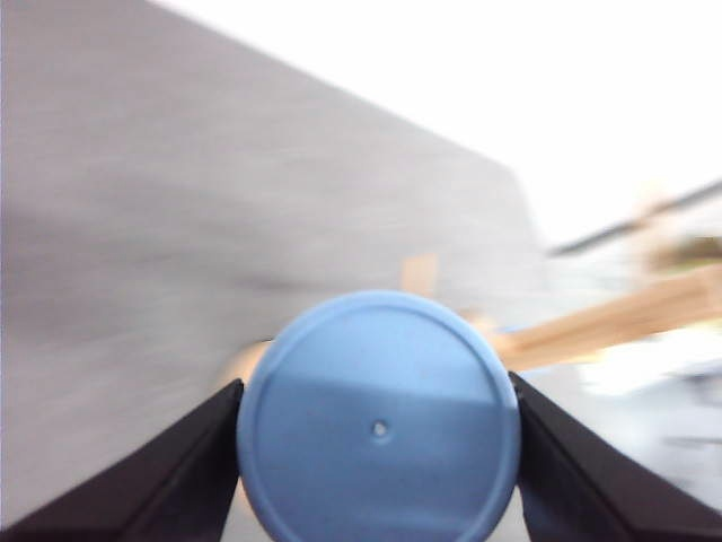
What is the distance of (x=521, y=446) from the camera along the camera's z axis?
0.352 ft

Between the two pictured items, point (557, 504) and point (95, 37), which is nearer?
point (557, 504)

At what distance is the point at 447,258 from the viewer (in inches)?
30.50

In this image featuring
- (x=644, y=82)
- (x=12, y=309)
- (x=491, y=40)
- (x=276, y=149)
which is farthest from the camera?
(x=644, y=82)

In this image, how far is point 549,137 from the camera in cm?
101.6

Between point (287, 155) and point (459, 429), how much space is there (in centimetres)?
53.8

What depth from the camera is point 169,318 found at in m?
0.417

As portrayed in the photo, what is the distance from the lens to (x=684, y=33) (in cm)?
79.2

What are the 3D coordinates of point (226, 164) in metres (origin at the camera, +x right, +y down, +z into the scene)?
(-0.153, -0.108, 0.526)

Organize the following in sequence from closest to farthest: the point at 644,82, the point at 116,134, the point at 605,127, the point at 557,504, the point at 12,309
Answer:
1. the point at 557,504
2. the point at 12,309
3. the point at 116,134
4. the point at 644,82
5. the point at 605,127

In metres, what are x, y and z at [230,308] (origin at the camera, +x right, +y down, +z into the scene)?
(-0.131, 0.035, 0.464)

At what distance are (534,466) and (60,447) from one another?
1.097 feet

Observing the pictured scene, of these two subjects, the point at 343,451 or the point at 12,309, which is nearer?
the point at 343,451

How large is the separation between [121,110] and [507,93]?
0.598m

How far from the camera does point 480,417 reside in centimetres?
10.2

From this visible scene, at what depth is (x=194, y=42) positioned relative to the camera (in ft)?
1.828

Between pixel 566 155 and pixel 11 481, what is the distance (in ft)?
3.565

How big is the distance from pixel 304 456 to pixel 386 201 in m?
0.628

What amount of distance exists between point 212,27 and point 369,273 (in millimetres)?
332

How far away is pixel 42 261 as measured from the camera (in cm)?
36.4

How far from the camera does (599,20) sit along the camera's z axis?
71.6 centimetres

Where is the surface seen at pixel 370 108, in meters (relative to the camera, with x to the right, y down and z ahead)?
(-0.007, -0.241, 0.768)

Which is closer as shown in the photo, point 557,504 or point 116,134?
point 557,504
